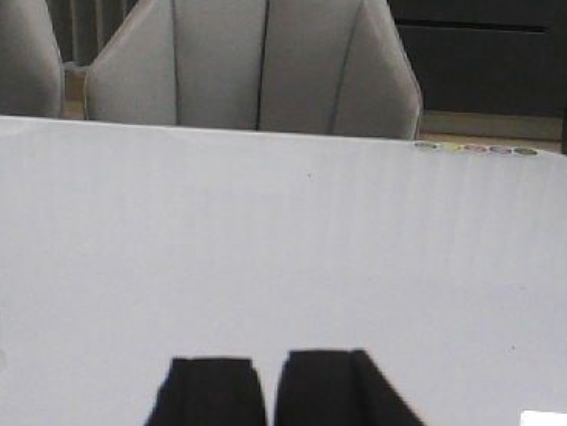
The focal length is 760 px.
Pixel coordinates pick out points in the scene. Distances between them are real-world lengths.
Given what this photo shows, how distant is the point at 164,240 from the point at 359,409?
524 mm

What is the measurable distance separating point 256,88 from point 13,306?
28.62 inches

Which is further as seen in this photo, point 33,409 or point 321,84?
point 321,84

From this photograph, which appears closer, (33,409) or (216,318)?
(33,409)

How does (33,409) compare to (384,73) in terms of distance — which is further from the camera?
(384,73)

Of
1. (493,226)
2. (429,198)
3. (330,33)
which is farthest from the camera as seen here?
(330,33)

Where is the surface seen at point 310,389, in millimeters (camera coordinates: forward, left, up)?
(103, -4, -24)

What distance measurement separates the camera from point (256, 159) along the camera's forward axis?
801mm

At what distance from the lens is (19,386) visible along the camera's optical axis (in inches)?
16.72

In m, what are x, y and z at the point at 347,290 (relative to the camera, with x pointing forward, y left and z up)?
(0.554, -0.046, -0.056)

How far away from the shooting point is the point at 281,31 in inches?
45.14

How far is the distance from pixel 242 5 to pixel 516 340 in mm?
788

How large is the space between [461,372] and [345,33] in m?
0.734

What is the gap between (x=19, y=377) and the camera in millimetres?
432

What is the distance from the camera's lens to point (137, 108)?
110.6cm

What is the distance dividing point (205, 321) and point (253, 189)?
9.51 inches

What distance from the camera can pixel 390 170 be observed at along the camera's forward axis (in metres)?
0.795

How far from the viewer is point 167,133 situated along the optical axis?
86.5 cm

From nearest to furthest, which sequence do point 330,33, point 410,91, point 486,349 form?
point 486,349
point 410,91
point 330,33

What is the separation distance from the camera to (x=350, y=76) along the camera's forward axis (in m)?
1.100

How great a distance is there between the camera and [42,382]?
0.429m

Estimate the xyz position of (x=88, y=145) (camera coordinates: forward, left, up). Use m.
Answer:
(0.810, 0.210, 0.072)

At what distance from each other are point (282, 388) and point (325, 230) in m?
0.541
